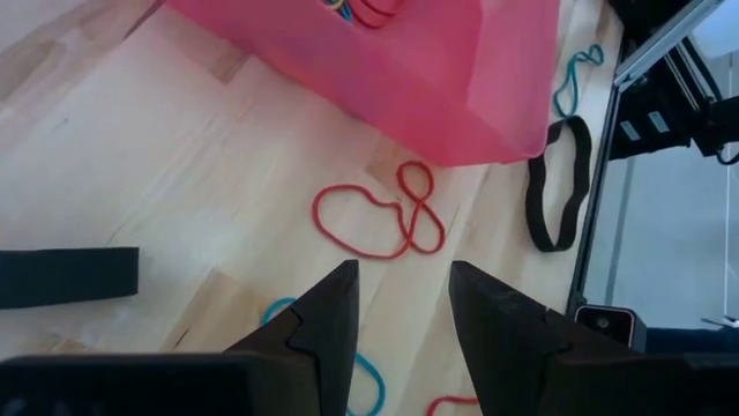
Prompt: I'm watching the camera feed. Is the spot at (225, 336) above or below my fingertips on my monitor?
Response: below

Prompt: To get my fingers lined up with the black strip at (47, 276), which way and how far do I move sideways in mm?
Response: 123 mm to the left

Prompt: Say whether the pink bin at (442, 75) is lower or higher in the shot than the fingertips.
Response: higher

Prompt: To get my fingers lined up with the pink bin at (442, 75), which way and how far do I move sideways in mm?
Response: 42 mm to the right

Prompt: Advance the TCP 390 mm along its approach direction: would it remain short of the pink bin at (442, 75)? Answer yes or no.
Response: no

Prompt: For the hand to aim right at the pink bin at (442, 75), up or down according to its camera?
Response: up

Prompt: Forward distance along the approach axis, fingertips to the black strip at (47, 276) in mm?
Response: 16 mm

